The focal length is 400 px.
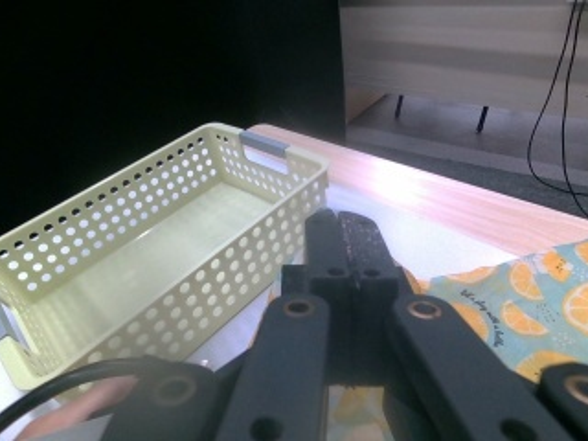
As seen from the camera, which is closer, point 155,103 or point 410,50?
point 155,103

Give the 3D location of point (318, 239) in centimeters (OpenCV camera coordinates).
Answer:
(0.6, 0.5, 9.6)

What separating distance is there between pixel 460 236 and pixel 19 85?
955 millimetres

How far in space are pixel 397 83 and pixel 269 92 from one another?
0.534 meters

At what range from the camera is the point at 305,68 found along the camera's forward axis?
4.553 feet

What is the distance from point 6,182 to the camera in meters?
0.915

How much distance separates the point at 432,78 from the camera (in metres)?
1.504

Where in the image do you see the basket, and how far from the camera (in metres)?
(140, 256), 0.455 metres

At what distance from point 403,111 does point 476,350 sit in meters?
2.134

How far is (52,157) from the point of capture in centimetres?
97.0

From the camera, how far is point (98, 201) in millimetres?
437

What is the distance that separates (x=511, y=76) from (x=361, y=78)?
0.618 meters

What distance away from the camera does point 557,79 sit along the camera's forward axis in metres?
1.222

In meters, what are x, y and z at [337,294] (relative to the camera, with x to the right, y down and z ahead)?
(0.009, 0.015, 0.079)

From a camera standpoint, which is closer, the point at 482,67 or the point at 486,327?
the point at 486,327

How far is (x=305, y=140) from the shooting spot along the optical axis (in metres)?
0.624

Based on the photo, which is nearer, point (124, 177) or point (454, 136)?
point (124, 177)

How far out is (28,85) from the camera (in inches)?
34.83
